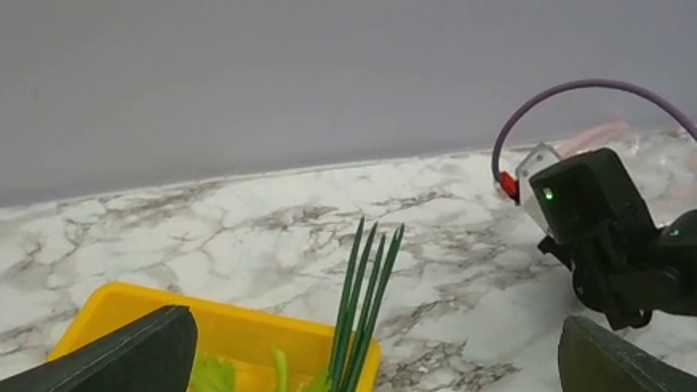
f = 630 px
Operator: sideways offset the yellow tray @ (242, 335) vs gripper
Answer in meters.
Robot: 0.126 meters left
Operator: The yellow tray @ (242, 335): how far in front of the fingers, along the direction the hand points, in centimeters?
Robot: 20.9 centimeters
